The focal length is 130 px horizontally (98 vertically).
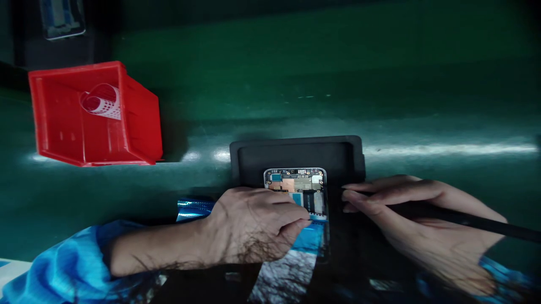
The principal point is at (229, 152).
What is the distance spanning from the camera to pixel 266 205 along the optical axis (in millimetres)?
122

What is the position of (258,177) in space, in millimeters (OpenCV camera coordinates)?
(39, 44, 180)

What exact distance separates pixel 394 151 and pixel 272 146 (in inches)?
6.25

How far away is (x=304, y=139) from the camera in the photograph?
0.549ft

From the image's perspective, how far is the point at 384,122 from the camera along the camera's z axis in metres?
0.172

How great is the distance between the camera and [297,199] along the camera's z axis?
17.4 cm

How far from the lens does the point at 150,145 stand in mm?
170

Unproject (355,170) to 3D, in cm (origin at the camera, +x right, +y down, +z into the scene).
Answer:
(14.9, 2.8, 15.9)

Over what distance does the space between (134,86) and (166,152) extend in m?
0.114

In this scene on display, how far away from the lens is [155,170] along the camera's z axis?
20.7 centimetres

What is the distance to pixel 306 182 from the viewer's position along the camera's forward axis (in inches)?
6.64

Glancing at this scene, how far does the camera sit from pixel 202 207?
0.585 feet

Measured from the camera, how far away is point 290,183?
171 mm

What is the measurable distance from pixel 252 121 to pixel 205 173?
0.123 m

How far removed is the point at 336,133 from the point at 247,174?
0.458ft

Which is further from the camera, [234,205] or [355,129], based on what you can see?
[355,129]

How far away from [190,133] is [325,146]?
0.609 ft

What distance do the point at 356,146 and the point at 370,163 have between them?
50 mm

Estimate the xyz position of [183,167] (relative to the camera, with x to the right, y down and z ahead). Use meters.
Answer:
(-0.071, 0.029, 0.203)

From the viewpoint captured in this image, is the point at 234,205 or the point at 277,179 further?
the point at 277,179
